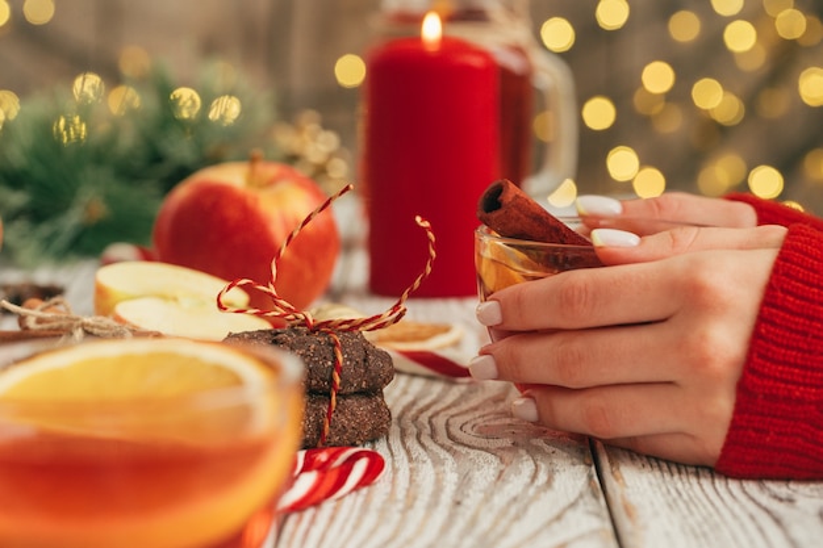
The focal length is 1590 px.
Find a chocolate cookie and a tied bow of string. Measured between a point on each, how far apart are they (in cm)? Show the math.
Chocolate cookie: pixel (321, 358), depth ≈ 51.1 cm
Tied bow of string: pixel (328, 323), depth ≈ 52.6 cm
Gap in the image plane ≈ 1.1 cm
Depth gap = 52.6 - 51.1 = 1.5 cm
Total distance = √(gap in the image plane² + depth gap²) = √(1.1² + 1.5²) = 1.9 cm
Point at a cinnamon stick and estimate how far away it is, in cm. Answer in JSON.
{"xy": [522, 216], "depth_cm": 52.6}
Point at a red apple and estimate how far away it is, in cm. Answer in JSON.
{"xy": [250, 228], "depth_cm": 73.6}
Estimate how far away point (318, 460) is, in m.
0.491
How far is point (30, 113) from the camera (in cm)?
91.1
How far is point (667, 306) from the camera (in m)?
0.505
